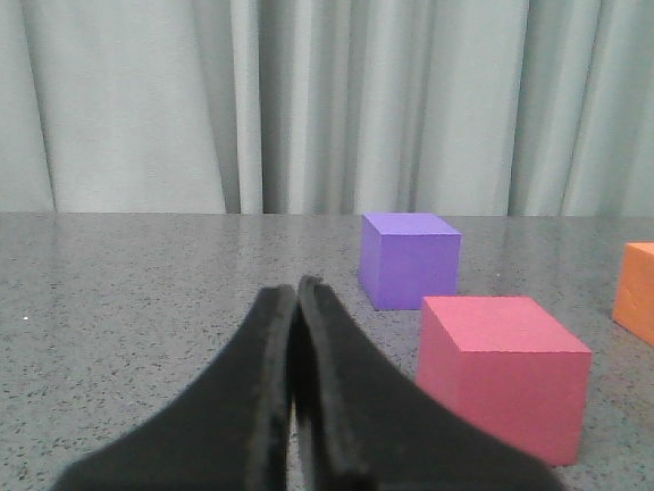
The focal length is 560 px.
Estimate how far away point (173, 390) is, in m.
0.309
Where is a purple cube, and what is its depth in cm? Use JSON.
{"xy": [409, 260], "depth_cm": 41.1}
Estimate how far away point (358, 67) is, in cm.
66.9
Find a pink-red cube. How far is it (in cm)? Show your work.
Position in the image: (503, 375)
Edge pixels: (418, 362), (585, 387)
Span in the image = sqrt((585 - 418)^2 + (387 - 362)^2) = 169 px
Physical span ≈ 8.1 cm
Distance from the camera = focal length * physical span / span in the image = 560 * 8.1 / 169 = 26.8 cm
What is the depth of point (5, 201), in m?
0.650
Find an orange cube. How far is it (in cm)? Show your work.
Position in the image: (639, 290)
Edge pixels: (634, 242), (634, 334)
Span in the image = 334 - 242 = 92 px
Physical span ≈ 6.5 cm
Distance from the camera = focal length * physical span / span in the image = 560 * 6.5 / 92 = 39.6 cm
